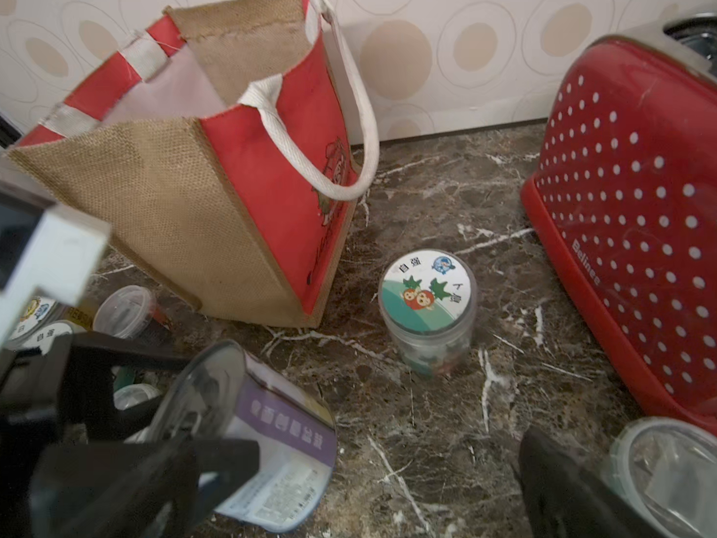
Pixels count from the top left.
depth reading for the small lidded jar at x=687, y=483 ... 19.9 cm
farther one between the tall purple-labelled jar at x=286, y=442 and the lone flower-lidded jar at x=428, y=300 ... the lone flower-lidded jar
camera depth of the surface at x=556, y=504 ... 7.9 cm
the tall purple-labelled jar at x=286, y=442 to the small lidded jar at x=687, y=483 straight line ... 23.9 cm
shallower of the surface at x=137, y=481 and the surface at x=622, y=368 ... the surface at x=137, y=481
